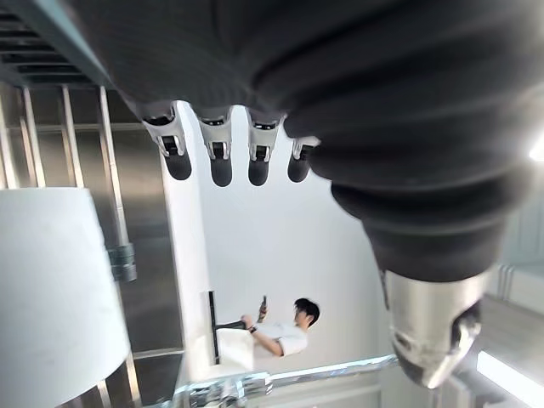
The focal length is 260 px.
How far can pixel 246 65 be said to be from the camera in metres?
0.061

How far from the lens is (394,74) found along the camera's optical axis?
0.149 feet

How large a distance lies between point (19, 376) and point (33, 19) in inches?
6.70

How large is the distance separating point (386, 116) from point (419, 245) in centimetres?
3.4

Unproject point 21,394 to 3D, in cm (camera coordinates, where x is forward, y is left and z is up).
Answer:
(10.9, 11.3, -8.1)

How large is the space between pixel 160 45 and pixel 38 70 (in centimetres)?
17.5

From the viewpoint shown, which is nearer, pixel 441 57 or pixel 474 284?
pixel 441 57

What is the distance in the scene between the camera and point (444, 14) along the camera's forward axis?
4.2 centimetres

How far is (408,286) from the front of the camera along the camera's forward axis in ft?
0.239

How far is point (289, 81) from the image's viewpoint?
0.055 m

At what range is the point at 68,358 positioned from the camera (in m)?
0.129

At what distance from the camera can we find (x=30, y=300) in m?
0.119

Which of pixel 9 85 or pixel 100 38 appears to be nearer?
pixel 100 38

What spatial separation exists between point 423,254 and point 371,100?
0.040 metres

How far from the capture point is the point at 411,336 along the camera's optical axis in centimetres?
8.2

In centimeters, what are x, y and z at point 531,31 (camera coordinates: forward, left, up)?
(4.4, -4.4, 3.2)

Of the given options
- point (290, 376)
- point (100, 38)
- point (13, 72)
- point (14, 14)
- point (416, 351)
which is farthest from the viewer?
point (290, 376)

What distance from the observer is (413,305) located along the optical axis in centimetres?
7.5

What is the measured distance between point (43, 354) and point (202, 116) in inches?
5.27

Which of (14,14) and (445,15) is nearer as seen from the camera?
(445,15)

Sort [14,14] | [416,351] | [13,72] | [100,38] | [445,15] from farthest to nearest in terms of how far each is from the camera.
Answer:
[13,72]
[14,14]
[416,351]
[100,38]
[445,15]

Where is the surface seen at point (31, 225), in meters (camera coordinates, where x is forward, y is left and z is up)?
(0.126, 0.122, -0.007)
